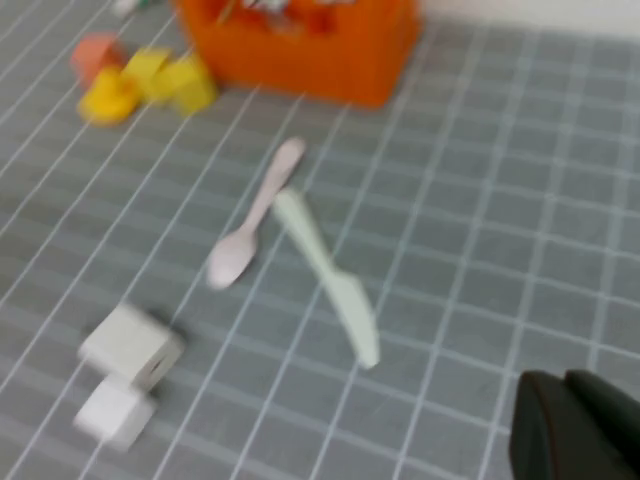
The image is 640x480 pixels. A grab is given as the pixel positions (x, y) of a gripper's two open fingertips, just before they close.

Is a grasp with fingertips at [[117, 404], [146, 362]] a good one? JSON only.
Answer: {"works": false, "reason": "too_narrow"}

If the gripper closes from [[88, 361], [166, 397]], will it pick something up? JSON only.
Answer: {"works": true}

